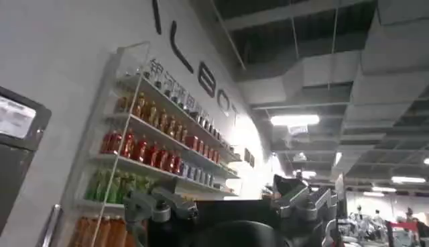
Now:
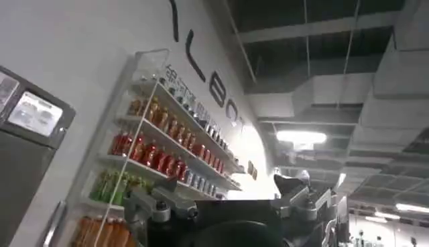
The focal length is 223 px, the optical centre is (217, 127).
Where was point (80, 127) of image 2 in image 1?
[67, 129]
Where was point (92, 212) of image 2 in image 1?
[88, 212]
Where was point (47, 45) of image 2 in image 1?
[22, 47]
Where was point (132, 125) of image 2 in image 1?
[120, 122]
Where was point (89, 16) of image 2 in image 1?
[63, 14]
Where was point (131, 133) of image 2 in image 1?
[119, 130]
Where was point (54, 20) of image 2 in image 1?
[26, 20]
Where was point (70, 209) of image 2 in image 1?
[66, 212]
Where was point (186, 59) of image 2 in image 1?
[171, 51]
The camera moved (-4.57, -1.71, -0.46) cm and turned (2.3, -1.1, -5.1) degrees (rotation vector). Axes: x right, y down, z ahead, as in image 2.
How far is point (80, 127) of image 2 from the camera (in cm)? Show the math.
Match in image 1: (67, 129)
Lens distortion: small
Corrected for the turn = (67, 129) rotated by (-2.3, 1.1, 5.1) degrees = (73, 125)
Parallax in x = 73 - 80 = -7 px, too small to triangulate
Depth by eye: about 152.0 cm
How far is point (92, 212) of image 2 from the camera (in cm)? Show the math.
Match in image 1: (88, 212)
Lens distortion: small
Corrected for the turn = (88, 212) rotated by (-2.3, 1.1, 5.1) degrees = (84, 210)
Parallax in x = 84 - 92 = -8 px, too small to triangulate
Depth by eye: about 141.5 cm
